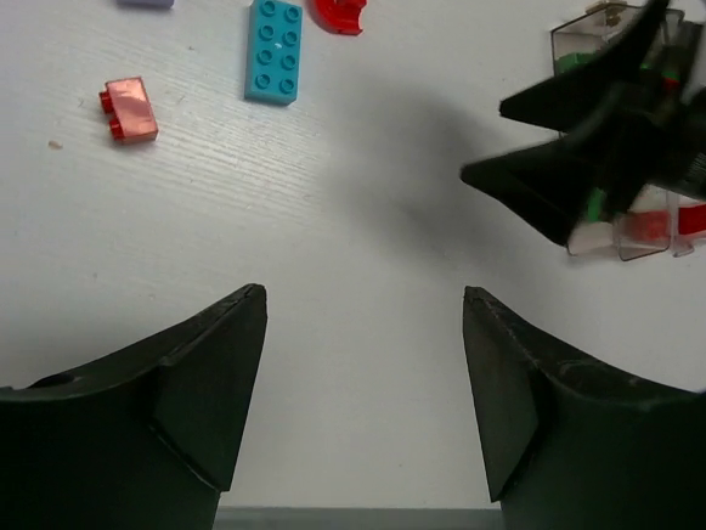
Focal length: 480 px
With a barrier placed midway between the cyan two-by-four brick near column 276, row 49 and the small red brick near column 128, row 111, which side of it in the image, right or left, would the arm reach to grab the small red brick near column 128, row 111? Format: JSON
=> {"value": "left"}
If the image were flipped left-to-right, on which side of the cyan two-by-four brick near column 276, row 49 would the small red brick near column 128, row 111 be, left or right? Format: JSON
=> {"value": "right"}
